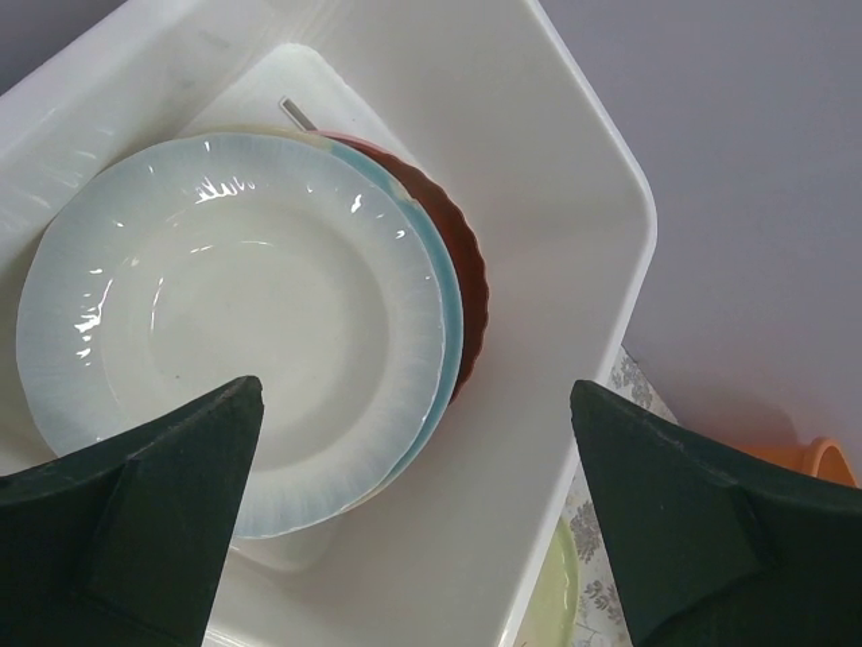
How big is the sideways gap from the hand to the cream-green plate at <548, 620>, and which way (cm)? 11.0cm to the right
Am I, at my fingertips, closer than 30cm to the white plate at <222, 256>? Yes
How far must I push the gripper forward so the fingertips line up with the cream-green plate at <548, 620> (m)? 0.013m
